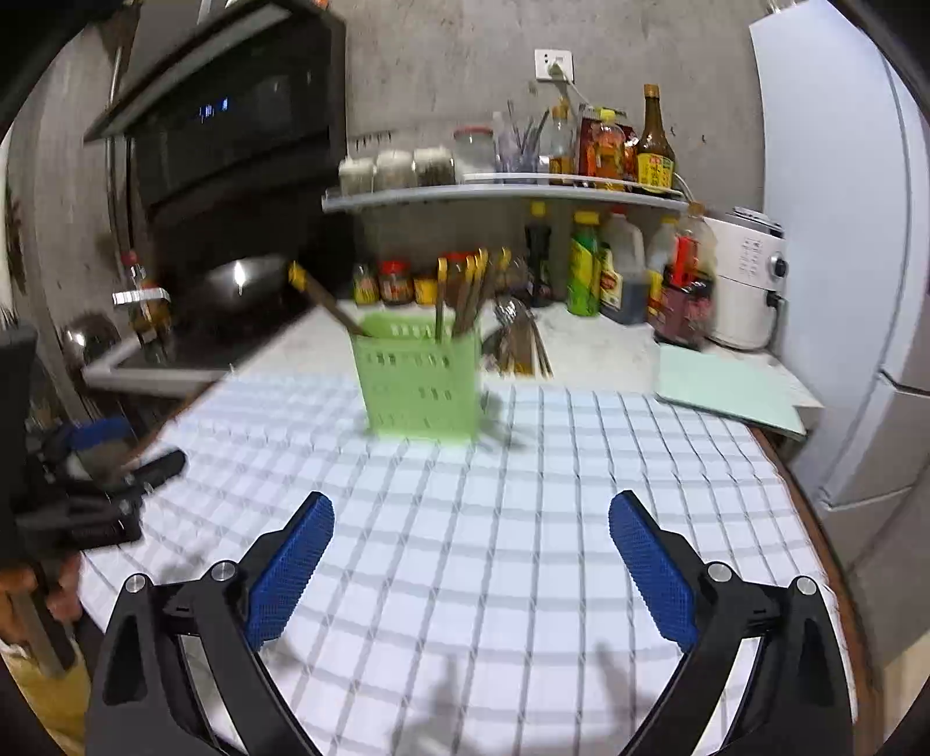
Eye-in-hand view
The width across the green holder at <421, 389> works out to fourteen centimetres.
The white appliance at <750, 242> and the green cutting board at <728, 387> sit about thirty-one centimetres from each other.
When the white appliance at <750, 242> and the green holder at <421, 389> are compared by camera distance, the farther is the white appliance.
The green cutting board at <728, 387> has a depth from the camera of forty-eight centimetres.
